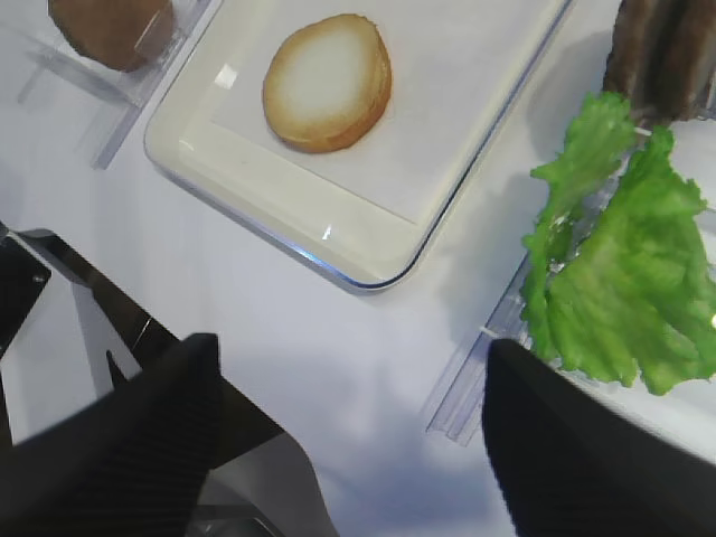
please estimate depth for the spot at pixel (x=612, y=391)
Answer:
Around 0.258 m
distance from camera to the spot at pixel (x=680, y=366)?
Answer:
Around 0.205 m
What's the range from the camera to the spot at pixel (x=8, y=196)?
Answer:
Around 0.515 m
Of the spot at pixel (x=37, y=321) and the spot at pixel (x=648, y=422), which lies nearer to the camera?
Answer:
The spot at pixel (x=648, y=422)
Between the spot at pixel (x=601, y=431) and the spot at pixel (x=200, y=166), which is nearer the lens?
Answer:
The spot at pixel (x=601, y=431)
